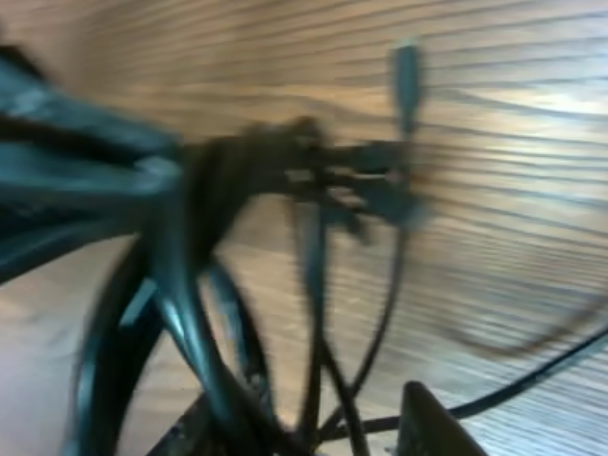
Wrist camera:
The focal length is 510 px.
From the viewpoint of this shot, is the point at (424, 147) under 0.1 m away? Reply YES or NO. NO.
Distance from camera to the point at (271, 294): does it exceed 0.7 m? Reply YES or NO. NO.
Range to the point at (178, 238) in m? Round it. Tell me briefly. Looks like 0.09 m.
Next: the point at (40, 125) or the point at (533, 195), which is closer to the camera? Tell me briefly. Should be the point at (40, 125).
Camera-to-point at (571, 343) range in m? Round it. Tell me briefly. Estimated at 0.19 m.
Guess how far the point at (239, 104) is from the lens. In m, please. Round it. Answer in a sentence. The point at (239, 104) sits about 0.26 m away.
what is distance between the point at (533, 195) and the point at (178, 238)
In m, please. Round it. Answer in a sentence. I get 0.15 m.
